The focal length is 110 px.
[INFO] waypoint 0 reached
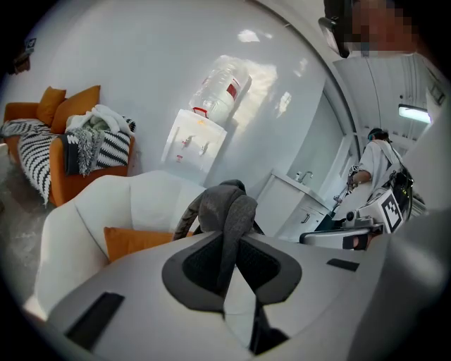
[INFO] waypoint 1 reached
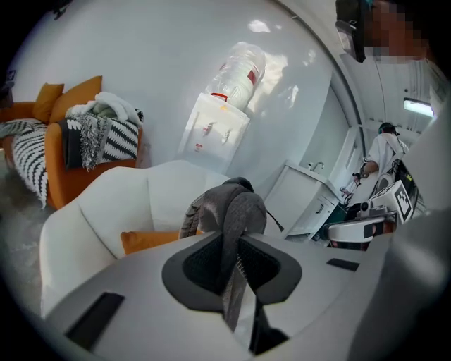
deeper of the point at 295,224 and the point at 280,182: The point at 280,182.
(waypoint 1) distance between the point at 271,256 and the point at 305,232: 57.9 inches.
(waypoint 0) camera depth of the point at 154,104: 24.9 inches.
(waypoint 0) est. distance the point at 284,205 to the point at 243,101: 40.2 inches.
